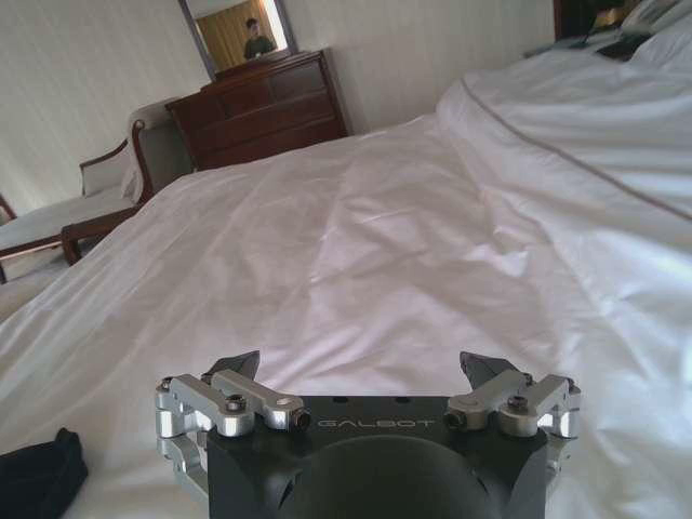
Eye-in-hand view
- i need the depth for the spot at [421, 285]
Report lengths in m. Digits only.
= 0.539
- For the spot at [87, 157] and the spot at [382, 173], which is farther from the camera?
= spot at [87, 157]
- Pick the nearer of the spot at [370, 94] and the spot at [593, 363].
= spot at [593, 363]
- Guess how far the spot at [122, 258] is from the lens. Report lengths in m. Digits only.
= 1.003
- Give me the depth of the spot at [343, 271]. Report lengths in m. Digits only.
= 0.625
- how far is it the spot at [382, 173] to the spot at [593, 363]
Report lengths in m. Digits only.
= 0.654
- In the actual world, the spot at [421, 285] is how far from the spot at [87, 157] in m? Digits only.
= 3.943
